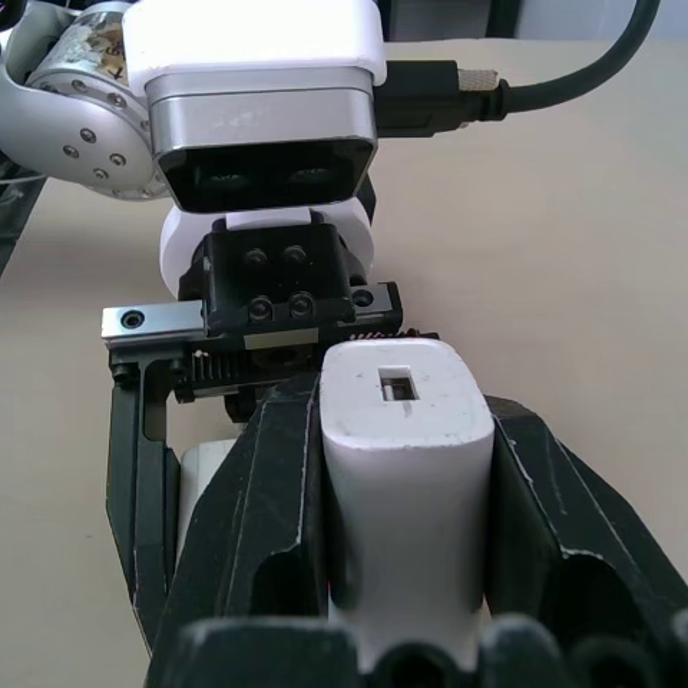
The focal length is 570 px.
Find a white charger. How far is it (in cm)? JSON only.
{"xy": [404, 414], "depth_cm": 7.2}
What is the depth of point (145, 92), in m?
0.094
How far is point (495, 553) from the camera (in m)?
0.073
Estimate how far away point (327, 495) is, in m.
0.071
